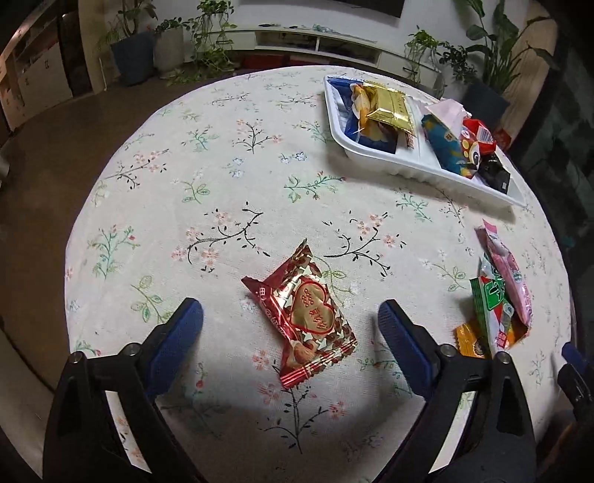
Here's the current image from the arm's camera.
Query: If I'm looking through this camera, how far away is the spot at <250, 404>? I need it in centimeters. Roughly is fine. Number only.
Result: 10
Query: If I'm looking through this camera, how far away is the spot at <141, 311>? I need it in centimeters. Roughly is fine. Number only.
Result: 12
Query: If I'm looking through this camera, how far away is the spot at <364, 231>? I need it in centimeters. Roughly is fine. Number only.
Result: 17
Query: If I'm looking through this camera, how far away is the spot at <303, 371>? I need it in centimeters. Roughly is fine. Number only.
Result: 11
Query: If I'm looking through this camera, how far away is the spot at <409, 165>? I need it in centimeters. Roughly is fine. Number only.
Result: 18
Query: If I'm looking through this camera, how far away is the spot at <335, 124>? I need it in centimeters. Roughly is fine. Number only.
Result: 19
